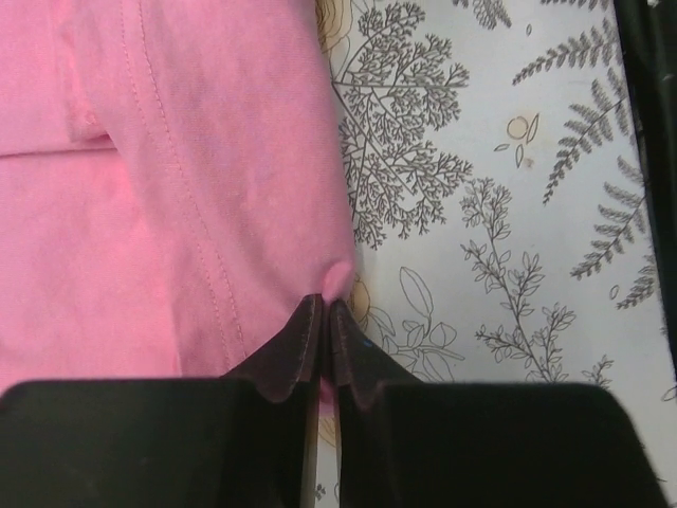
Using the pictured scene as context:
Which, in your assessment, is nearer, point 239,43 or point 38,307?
point 239,43

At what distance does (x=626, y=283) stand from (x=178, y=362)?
0.16 metres

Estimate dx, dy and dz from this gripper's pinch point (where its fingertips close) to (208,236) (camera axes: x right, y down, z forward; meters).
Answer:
(-0.041, -0.025, -0.005)

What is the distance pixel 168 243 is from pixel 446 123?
4.21 inches

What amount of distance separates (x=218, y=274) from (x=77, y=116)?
7.2 centimetres

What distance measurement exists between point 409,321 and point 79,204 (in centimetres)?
12.9

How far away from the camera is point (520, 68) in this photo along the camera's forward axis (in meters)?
0.14

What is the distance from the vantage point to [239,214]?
0.14 metres

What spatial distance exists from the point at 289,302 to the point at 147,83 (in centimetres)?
8.7

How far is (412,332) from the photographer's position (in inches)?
6.06

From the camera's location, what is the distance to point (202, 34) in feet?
0.44

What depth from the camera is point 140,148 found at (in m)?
0.14

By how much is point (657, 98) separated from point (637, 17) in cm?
2.9

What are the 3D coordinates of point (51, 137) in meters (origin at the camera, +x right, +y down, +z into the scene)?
(-0.099, -0.043, 0.146)

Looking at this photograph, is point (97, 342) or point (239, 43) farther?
point (97, 342)

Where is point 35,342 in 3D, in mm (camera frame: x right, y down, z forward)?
(-114, 33, 158)

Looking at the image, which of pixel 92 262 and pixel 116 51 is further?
pixel 92 262

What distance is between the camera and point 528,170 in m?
0.15

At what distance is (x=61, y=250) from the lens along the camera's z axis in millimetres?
154

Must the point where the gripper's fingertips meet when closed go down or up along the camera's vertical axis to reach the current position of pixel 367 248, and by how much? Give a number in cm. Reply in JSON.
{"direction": "up", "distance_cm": 2.2}

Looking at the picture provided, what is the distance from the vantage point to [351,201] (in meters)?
0.15

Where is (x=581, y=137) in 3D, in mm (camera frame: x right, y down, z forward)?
(88, -42, 144)

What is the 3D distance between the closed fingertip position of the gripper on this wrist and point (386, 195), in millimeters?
46

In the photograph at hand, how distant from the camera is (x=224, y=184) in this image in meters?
0.14

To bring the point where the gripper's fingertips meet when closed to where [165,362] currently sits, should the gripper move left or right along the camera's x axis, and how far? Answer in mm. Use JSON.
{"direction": "left", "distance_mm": 60}
